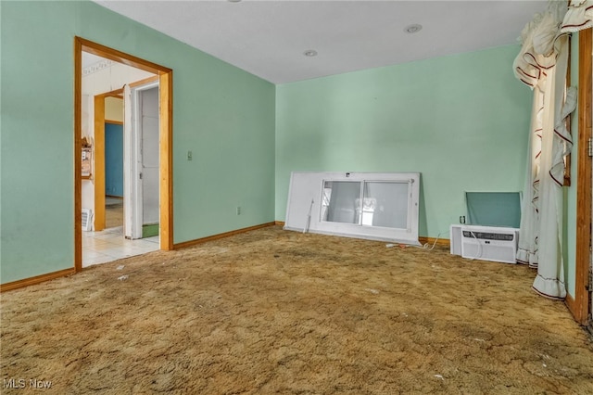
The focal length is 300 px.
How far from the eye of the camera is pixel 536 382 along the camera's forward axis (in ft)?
4.11

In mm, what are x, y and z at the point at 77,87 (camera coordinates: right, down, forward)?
(-1931, -968, 2609)

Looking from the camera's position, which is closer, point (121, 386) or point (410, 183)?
point (121, 386)

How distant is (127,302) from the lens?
204 cm

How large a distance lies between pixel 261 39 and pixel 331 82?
1.57 m

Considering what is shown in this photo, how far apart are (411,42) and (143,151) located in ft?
12.5

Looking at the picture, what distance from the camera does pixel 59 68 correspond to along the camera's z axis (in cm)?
250

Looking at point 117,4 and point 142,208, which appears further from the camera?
point 142,208

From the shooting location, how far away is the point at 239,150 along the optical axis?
175 inches

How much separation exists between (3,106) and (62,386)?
7.06ft

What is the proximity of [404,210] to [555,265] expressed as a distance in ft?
6.45

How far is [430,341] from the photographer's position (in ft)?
5.13

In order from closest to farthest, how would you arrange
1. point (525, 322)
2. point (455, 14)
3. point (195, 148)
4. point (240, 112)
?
point (525, 322), point (455, 14), point (195, 148), point (240, 112)

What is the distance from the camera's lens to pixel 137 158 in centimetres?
415

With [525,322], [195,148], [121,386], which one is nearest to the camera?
[121,386]

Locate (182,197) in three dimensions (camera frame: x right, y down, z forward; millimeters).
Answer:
(-1395, -6, 3609)

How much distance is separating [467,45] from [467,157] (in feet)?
4.34

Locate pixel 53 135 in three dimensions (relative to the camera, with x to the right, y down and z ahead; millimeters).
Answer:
(-2033, -515, 2475)

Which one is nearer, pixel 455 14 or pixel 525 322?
pixel 525 322

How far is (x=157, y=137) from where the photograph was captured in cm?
445

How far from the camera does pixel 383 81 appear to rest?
425 cm

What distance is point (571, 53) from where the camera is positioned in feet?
6.68

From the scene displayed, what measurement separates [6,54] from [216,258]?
2.37 meters
